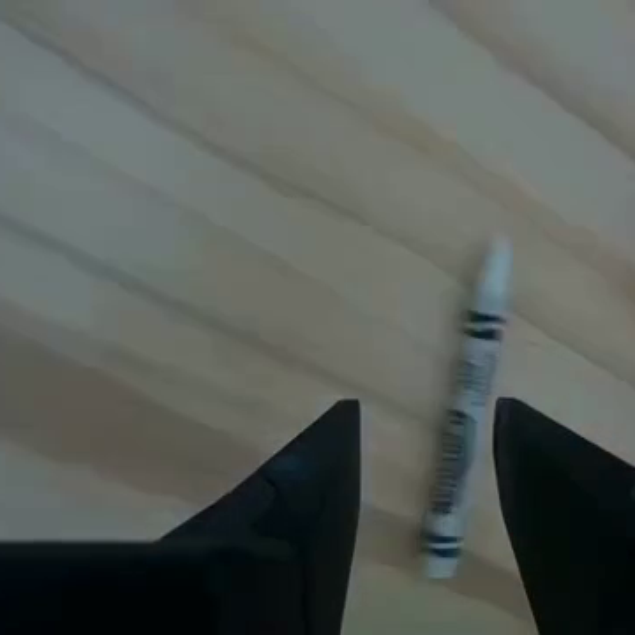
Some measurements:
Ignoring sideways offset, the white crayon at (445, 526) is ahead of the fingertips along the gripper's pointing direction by 3.3 centimeters.
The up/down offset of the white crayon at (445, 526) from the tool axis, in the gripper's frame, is 5.4 centimeters down.
